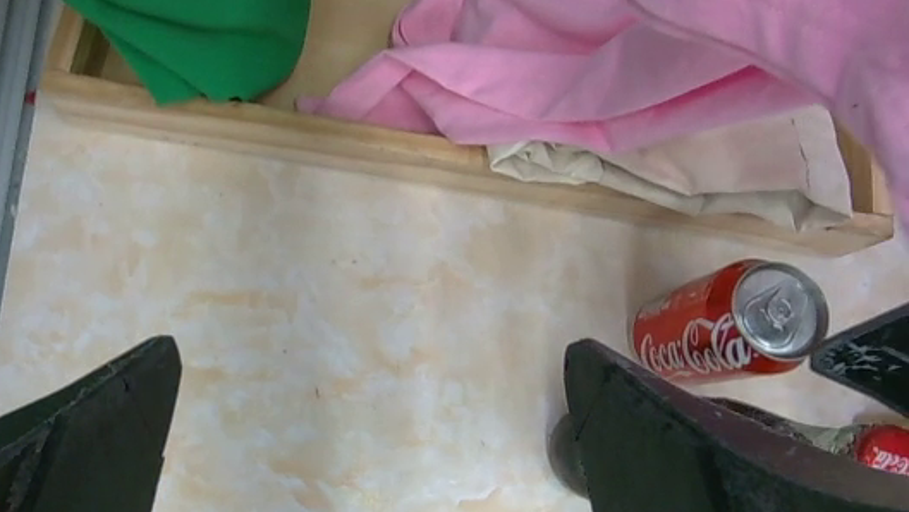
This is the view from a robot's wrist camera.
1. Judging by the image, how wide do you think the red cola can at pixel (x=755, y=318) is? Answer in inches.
approximately 2.4 in
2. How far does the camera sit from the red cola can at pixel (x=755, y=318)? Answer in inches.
approximately 13.9 in
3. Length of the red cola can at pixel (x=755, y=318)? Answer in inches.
approximately 4.8 in
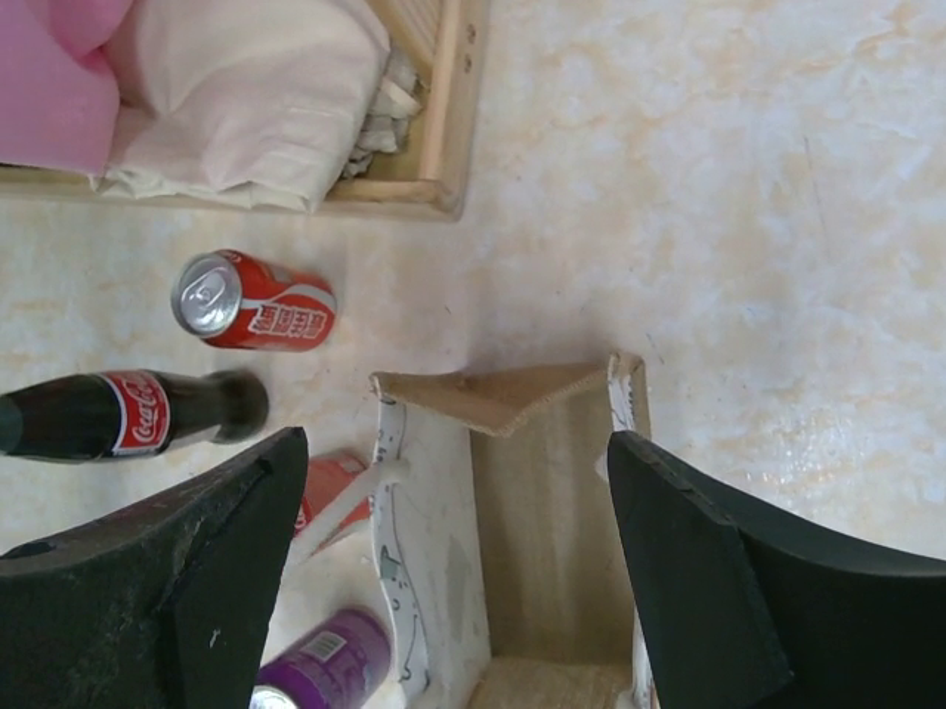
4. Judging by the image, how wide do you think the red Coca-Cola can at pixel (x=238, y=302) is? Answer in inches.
approximately 2.3 in
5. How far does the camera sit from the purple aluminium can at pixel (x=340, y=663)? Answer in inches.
approximately 15.1 in
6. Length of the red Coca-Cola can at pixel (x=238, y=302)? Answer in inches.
approximately 4.5 in
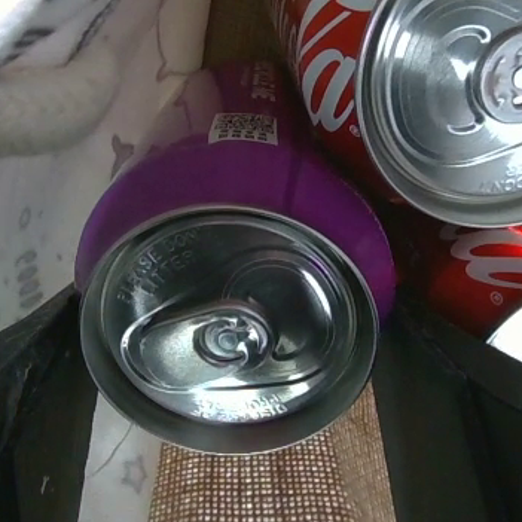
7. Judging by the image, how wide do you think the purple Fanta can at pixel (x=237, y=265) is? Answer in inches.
approximately 2.2 in
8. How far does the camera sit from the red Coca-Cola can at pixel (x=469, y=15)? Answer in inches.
approximately 3.3 in
